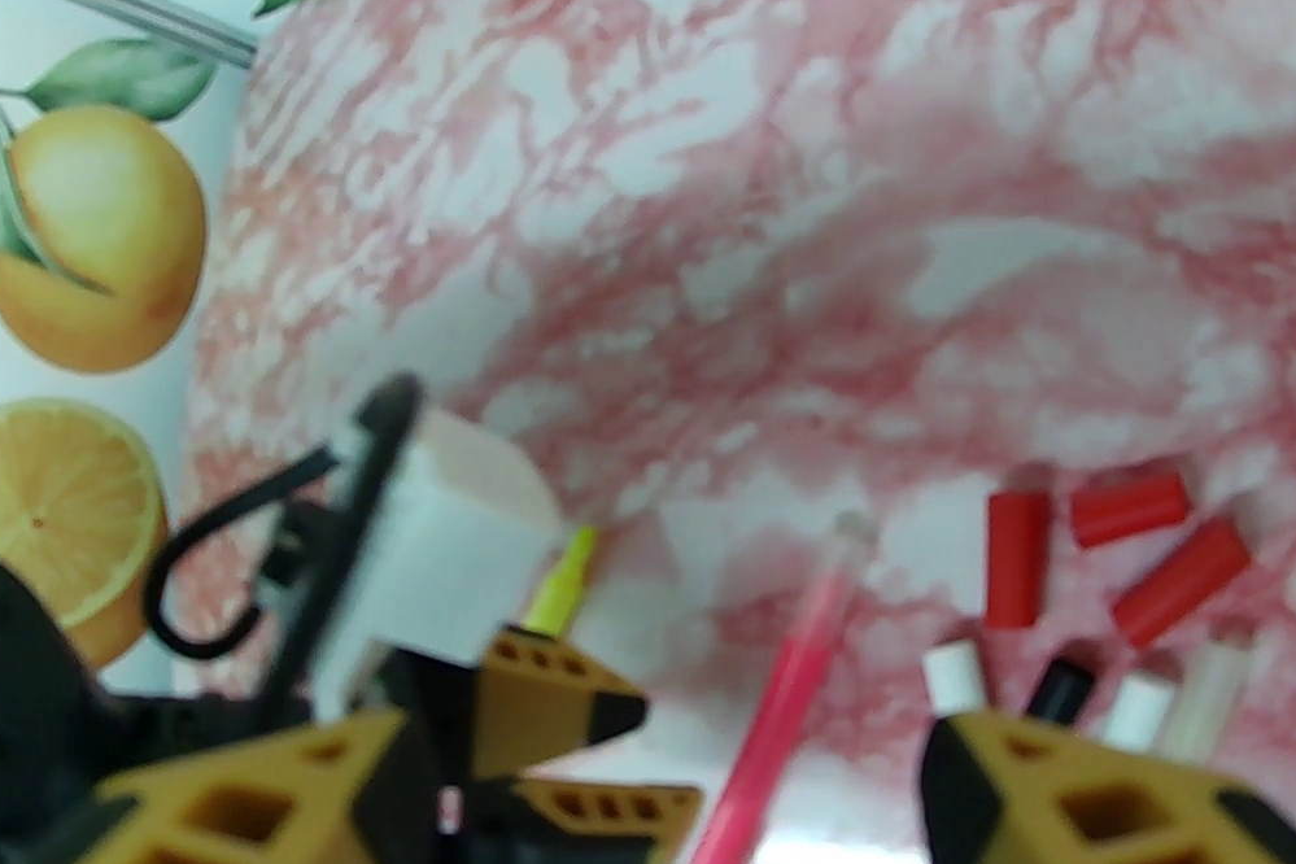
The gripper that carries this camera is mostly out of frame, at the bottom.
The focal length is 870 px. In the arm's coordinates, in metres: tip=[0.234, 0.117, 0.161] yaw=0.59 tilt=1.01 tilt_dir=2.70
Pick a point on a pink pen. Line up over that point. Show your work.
Pink pen: at (731, 836)
Spot straight below the gripper: (1053, 673)
Offset right in the image ≈ -0.108 m
Offset up in the image ≈ -0.053 m
Image right, in the arm's axes = (cos(yaw), sin(yaw)) = (cos(0.59), sin(0.59)) = (0.831, 0.556)
Image up, in the arm's axes = (-sin(yaw), cos(yaw)) = (-0.556, 0.831)
Move = offset right × image right + offset up × image up = -0.108 × (0.831, 0.556) + (-0.053) × (-0.556, 0.831) = (-0.060, -0.104) m
Goal = tip + move = (0.234, 0.117) + (-0.060, -0.104) = (0.174, 0.013) m
Distance to move = √((-0.060)² + (-0.104)²) = 0.120 m
Already lined up (within 0.02 m)? 0.120 ≥ 0.02, so no
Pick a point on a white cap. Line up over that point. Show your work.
White cap: at (955, 683)
Spot straight below the gripper: (1053, 673)
Offset right in the image ≈ -0.028 m
Offset up in the image ≈ 0.000 m
Image right, in the arm's axes = (cos(yaw), sin(yaw)) = (cos(0.59), sin(0.59)) = (0.831, 0.556)
Image up, in the arm's axes = (-sin(yaw), cos(yaw)) = (-0.556, 0.831)
Move = offset right × image right + offset up × image up = -0.028 × (0.831, 0.556) + 0.000 × (-0.556, 0.831) = (-0.023, -0.016) m
Goal = tip + move = (0.234, 0.117) + (-0.023, -0.016) = (0.211, 0.101) m
Distance to move = √((-0.023)² + (-0.016)²) = 0.028 m
Already lined up (within 0.02 m)? 0.028 ≥ 0.02, so no
